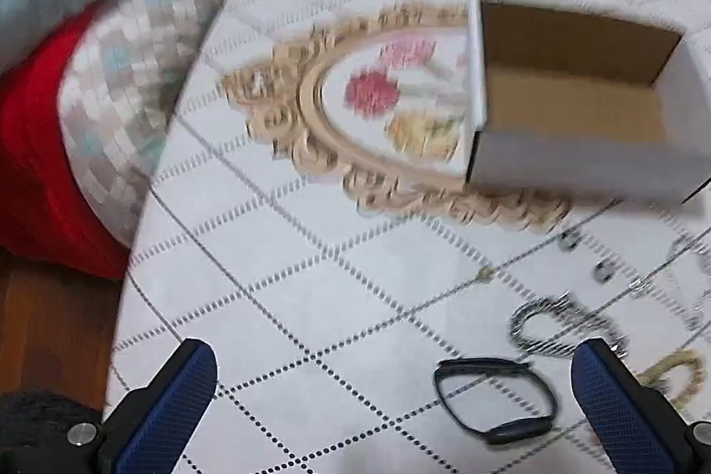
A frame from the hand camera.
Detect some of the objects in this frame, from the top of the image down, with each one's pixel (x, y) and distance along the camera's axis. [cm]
1. silver chain bracelet: [579, 323]; 24.9 cm
2. black wristband: [521, 429]; 20.8 cm

